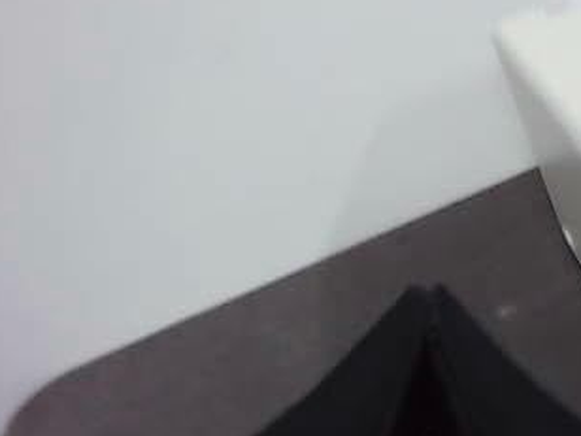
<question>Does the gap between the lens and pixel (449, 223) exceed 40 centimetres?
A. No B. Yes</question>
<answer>B</answer>
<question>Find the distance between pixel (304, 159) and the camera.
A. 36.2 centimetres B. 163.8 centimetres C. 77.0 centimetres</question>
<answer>C</answer>
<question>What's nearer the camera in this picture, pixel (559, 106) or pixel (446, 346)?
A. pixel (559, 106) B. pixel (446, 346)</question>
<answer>B</answer>
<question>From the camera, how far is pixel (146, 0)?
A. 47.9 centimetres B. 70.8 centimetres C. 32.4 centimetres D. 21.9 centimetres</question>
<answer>B</answer>
